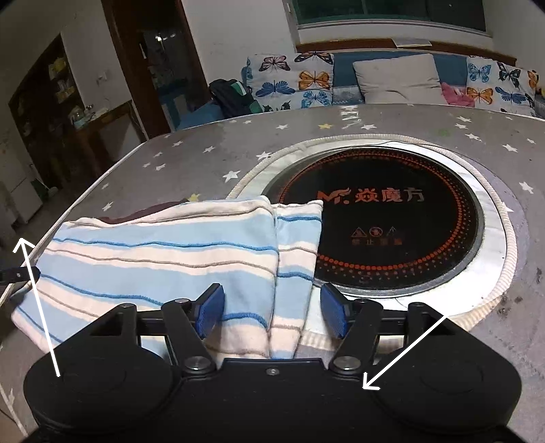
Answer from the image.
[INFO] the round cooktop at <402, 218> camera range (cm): 20.5
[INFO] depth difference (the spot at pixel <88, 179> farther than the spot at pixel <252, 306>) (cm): 270.6
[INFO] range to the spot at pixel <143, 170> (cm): 44.8
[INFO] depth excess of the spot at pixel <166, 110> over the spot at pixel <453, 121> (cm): 236.8
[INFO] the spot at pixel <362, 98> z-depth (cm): 153.2
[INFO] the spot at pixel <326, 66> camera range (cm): 142.6
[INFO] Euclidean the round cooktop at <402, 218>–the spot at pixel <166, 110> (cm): 322.8
